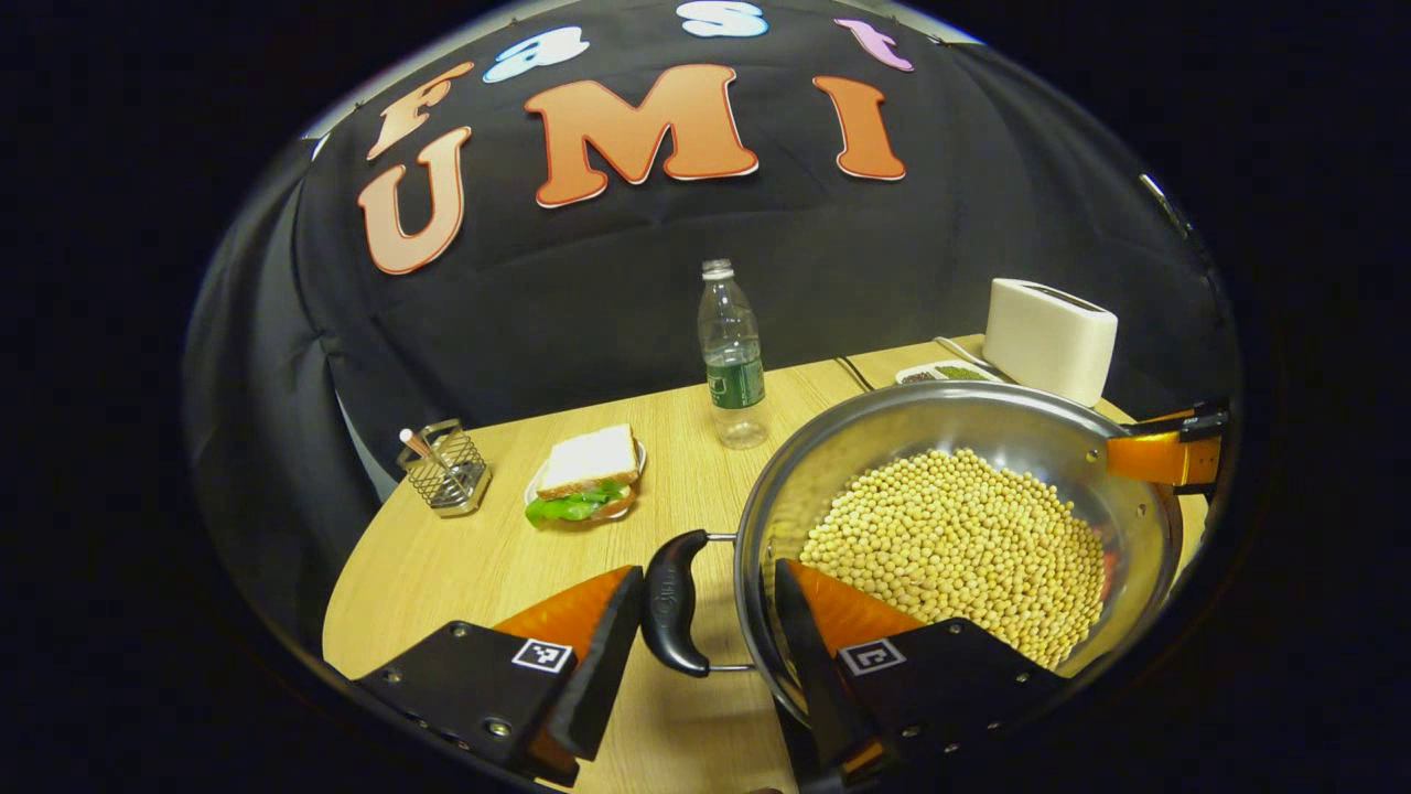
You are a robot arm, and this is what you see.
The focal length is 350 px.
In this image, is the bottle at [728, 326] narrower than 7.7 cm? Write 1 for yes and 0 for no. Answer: 1
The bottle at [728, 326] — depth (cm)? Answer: Its depth is about 31.9 cm.
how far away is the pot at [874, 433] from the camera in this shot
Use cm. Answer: Around 21.6 cm.
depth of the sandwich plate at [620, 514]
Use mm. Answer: I'd estimate 318 mm.
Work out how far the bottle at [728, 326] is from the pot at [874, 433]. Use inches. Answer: My estimate is 6.8 in.
